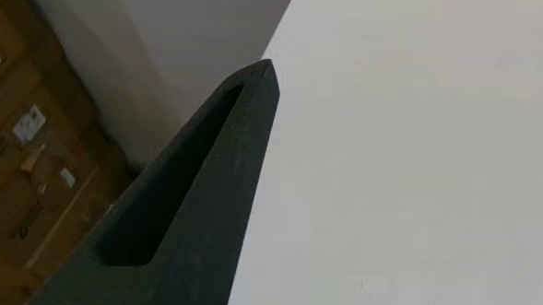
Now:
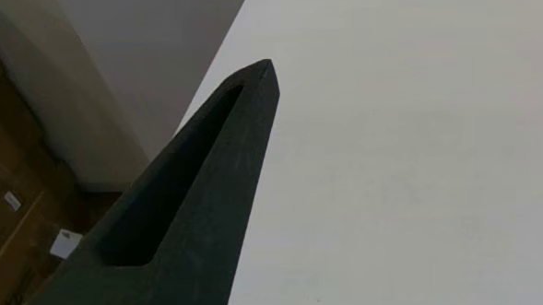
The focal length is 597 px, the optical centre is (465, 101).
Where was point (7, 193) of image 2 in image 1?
[64, 170]
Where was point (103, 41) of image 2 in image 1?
[155, 27]
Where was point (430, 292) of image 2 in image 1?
[467, 281]
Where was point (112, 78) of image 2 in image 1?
[163, 64]
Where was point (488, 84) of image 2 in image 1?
[527, 83]
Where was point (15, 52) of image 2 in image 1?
[73, 36]
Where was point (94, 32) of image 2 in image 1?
[147, 19]
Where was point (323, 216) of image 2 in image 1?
[367, 205]
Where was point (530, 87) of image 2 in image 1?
out of view
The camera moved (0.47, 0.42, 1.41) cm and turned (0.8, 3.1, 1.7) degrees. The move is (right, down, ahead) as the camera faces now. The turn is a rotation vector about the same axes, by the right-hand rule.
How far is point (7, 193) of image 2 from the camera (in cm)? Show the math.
Match in image 1: (64, 170)
Lens distortion: too large to triangulate
Estimated depth: about 100.9 cm
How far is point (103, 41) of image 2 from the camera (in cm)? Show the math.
Match in image 1: (155, 27)
Lens distortion: small
Corrected for the turn = (155, 27) rotated by (-0.8, -3.1, -1.7) degrees = (111, 43)
Shift in x = 111 - 103 = 8 px, too small to triangulate
Estimated depth: about 89.5 cm
